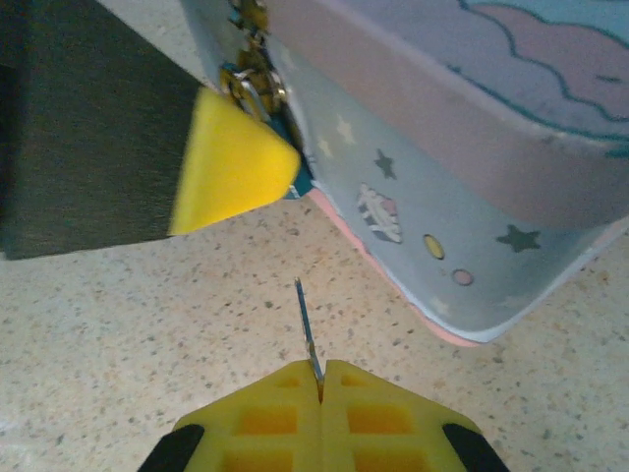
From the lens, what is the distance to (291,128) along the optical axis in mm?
109

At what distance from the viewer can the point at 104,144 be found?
0.250ft

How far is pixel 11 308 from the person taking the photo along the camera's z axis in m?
0.254

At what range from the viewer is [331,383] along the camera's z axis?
78mm

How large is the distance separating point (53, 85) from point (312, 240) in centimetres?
12.7

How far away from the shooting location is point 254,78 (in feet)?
0.340

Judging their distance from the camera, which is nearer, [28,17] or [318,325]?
[28,17]

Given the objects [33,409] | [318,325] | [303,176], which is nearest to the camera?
[303,176]

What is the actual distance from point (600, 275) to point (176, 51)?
11.56 inches

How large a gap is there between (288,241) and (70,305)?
5.88 inches

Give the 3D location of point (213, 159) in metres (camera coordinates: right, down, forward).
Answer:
(-0.024, -0.018, 0.088)

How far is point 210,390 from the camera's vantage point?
0.177 m

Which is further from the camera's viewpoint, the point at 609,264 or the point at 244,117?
the point at 609,264

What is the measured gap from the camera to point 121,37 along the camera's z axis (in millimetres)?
71

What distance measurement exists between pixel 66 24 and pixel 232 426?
7.5 centimetres

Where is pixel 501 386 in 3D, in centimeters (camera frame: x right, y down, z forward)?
(6.5, 5.1, 13.4)

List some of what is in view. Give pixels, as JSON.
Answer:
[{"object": "key", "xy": [309, 334]}]

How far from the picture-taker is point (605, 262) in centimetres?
13.4
